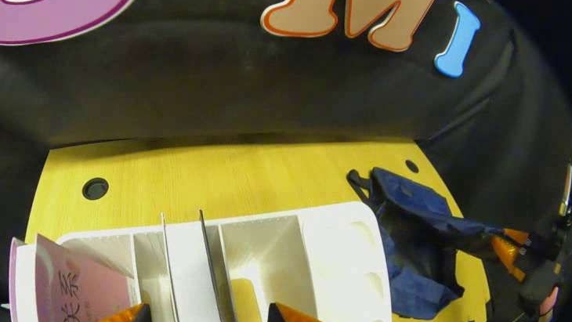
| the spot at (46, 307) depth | 7.4 cm |
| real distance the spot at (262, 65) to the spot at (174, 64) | 11.8 cm |
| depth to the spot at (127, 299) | 20.3 cm |
